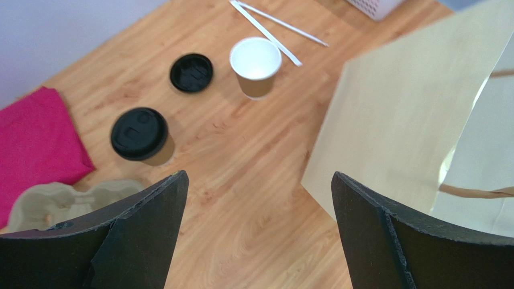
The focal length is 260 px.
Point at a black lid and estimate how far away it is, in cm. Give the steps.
Position in the image: (139, 129)
Edges: (119, 154), (159, 113)
Size in the image = √((159 − 119)² + (154 − 113)²) = 57 px
True size ≈ 8.5 cm
Depth = focal length × true size / size in the image = 260 × 8.5 / 57 = 38.8 cm
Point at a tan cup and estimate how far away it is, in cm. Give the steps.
Position in the image: (255, 56)
Edges: (246, 38), (270, 91)
Size in the image = √((270 − 246)² + (91 − 38)²) = 58 px
True size ≈ 10.4 cm
Depth = focal length × true size / size in the image = 260 × 10.4 / 58 = 46.6 cm
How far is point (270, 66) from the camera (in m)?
0.447
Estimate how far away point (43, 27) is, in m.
0.482
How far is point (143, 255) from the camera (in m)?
0.093
